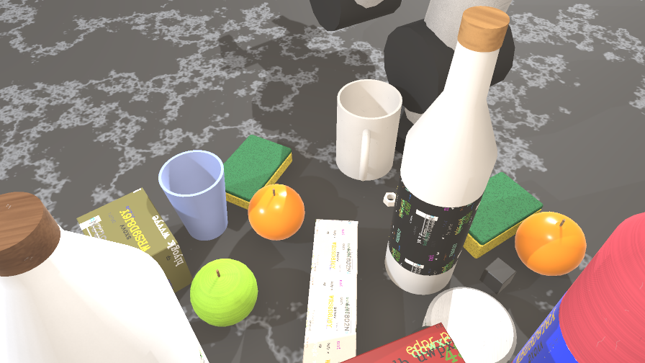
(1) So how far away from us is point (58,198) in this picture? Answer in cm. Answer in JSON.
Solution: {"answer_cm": 59.4}
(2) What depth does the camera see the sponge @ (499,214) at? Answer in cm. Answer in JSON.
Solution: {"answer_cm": 52.9}
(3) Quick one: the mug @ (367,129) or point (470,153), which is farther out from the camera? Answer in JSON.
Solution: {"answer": "mug @ (367,129)"}
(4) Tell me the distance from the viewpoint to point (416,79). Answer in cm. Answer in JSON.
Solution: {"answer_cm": 55.9}
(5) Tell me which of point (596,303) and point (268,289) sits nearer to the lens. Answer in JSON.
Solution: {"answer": "point (596,303)"}
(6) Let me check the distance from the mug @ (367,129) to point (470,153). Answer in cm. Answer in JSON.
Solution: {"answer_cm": 20.6}
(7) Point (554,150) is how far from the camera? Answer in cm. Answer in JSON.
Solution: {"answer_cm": 64.8}
